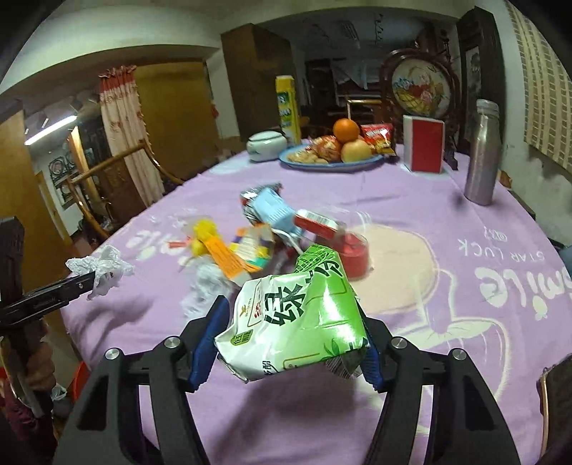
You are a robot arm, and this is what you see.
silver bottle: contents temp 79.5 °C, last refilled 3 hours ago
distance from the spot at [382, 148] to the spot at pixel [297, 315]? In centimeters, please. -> The vector from the spot at [382, 148] to the spot at pixel [297, 315] has a length of 58.2 centimetres.
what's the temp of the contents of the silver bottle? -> The contents of the silver bottle are at 79.5 °C.
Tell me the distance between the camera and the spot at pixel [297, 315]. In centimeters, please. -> The scene depth at the spot at pixel [297, 315] is 8.3 centimetres.
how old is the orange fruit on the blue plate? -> can't tell from a photo
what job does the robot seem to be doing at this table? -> picking up or sorting packaging and litter
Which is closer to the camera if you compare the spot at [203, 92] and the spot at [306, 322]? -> Looking at the spot at [203, 92] and the spot at [306, 322], what sits nearer the lens is the spot at [306, 322].
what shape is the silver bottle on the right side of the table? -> It's a tall, slim cylinder with a narrower cap on top.
